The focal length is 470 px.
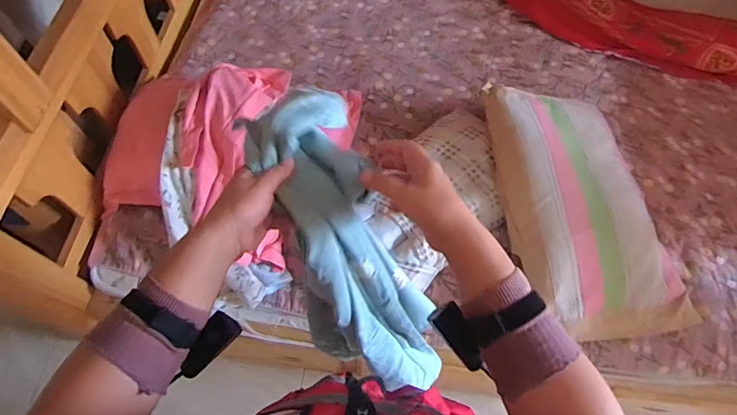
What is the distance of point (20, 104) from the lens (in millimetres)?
897

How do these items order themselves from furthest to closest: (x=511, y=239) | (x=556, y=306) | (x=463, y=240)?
(x=511, y=239)
(x=556, y=306)
(x=463, y=240)

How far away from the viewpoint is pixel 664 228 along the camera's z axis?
47.60 inches

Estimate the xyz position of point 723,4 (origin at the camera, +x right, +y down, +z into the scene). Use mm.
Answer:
(1164, -664, 1551)

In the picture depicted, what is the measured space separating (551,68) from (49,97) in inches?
51.99

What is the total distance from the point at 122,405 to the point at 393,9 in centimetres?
142.4

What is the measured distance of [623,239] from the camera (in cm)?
108.7

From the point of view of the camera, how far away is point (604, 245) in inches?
42.62

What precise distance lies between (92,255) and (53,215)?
14.1 cm

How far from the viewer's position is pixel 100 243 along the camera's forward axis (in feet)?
3.923

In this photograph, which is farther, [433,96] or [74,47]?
[433,96]

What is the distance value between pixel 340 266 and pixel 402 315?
0.156 meters

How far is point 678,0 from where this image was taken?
5.195ft

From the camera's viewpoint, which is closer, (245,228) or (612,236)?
(245,228)

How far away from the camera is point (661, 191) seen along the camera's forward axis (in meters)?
1.256

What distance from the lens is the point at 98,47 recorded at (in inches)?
43.91

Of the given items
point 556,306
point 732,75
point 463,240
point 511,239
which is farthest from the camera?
point 732,75

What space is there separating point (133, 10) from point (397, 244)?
0.926 metres

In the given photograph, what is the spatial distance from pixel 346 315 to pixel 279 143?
0.262 metres

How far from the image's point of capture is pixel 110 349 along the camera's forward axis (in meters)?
0.418

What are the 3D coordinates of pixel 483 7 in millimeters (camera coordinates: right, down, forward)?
(375, -651, 1538)

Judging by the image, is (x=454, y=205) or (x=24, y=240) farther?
(x=24, y=240)

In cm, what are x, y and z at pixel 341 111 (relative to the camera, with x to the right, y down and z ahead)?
(-3.3, -12.0, 58.6)
